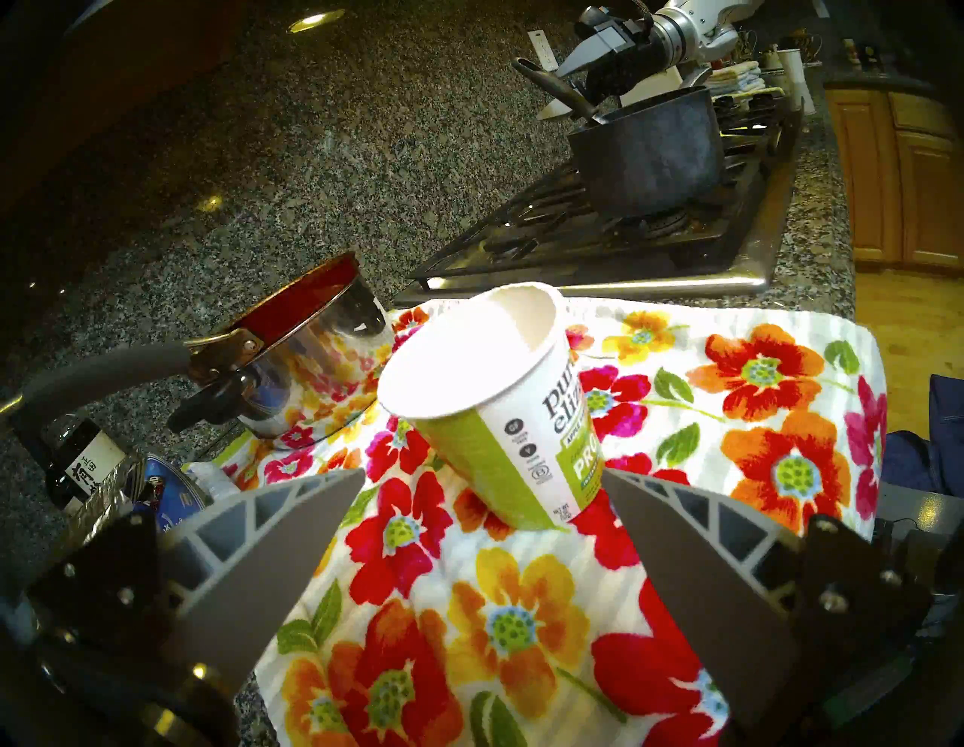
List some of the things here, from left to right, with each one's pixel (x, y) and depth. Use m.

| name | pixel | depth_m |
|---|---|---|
| blue metal can | [164, 492] | 0.235 |
| stainless steel saucepan | [308, 358] | 0.304 |
| floral dish towel | [426, 618] | 0.157 |
| white and green paper cup | [513, 430] | 0.129 |
| black cooking pot | [653, 155] | 0.297 |
| gas stovetop | [726, 240] | 0.258 |

